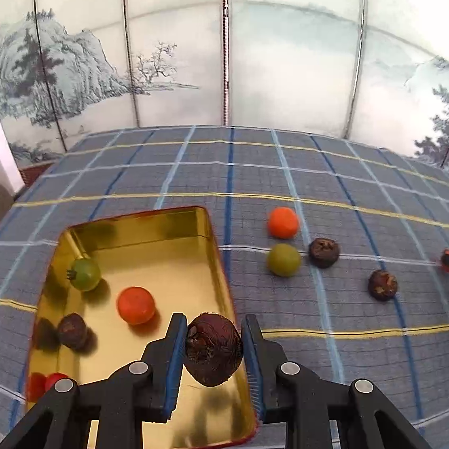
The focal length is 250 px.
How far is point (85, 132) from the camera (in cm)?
110.5
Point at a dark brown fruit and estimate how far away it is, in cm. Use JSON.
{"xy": [214, 354], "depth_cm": 10.7}
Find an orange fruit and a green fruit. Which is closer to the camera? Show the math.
Orange fruit: at (135, 304), depth: about 21.6 cm
Green fruit: at (283, 259), depth: about 25.0 cm
Depths: 21.6 < 25.0
Closer to the camera: orange fruit
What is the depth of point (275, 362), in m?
0.082
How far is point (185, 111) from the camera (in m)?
0.919
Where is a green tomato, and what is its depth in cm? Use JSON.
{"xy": [85, 273], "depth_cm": 23.9}
